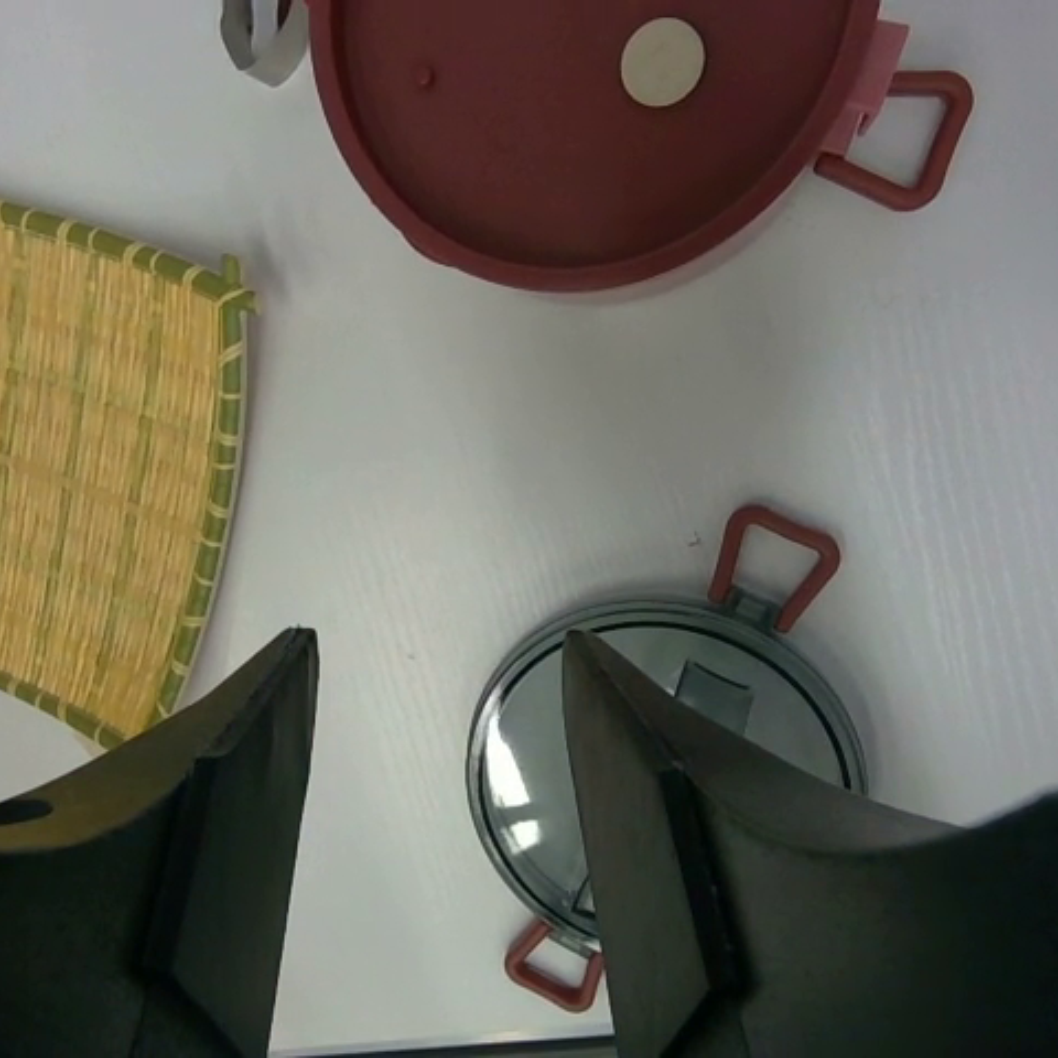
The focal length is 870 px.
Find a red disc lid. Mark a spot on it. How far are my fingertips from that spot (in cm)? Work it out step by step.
Where the fingertips would meet: at (437, 651), depth ≈ 14.9 cm
Red disc lid: at (490, 122), depth ≈ 23.5 cm
Ahead = object depth − fingertip depth = 23.5 − 14.9 = 8.6 cm
Right of the fingertips ≈ 1.4 cm
Down from the fingertips ≈ -13.3 cm
Straight-line distance = √(ahead² + right² + down²) = √(8.6² + 1.4² + (-13.3)²) = 15.9 cm
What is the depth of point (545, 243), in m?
0.24
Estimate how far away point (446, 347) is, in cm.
31.5
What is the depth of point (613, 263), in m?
0.23
